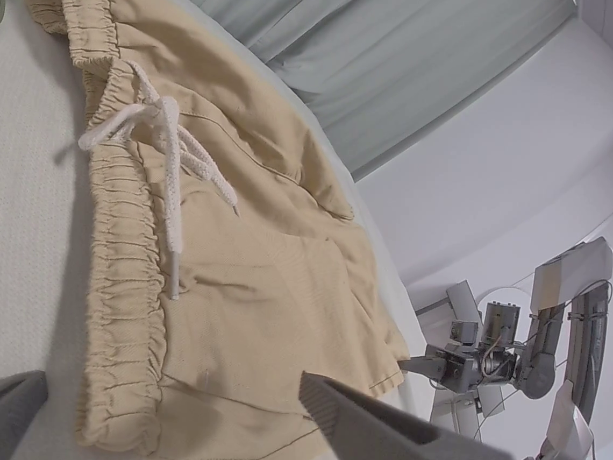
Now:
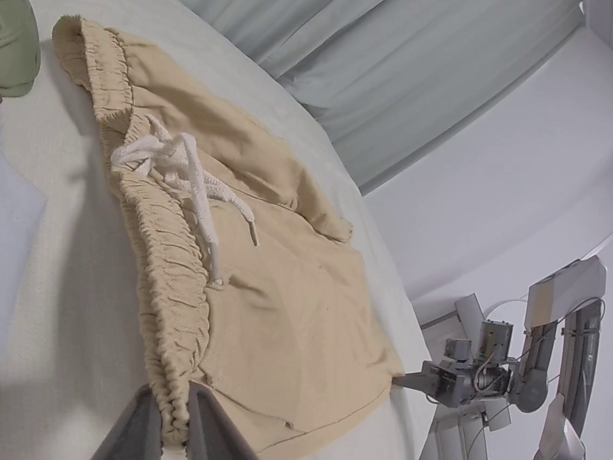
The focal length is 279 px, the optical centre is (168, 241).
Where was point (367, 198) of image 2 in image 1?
[359, 185]
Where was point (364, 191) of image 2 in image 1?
[356, 178]
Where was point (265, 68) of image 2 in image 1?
[254, 51]
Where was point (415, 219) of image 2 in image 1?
[406, 206]
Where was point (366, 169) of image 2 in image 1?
[357, 155]
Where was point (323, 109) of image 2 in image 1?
[314, 94]
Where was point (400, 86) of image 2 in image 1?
[391, 71]
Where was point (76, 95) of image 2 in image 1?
[48, 45]
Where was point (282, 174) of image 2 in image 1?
[287, 134]
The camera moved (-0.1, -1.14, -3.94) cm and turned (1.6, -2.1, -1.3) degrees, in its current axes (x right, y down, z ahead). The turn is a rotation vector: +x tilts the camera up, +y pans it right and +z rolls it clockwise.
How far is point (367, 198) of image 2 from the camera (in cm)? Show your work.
Same point in image 1: (359, 185)
Lens distortion: too large to triangulate
Depth ≈ 184.8 cm
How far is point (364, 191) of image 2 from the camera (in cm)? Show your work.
Same point in image 1: (356, 178)
Lens distortion: too large to triangulate
Depth ≈ 183.8 cm
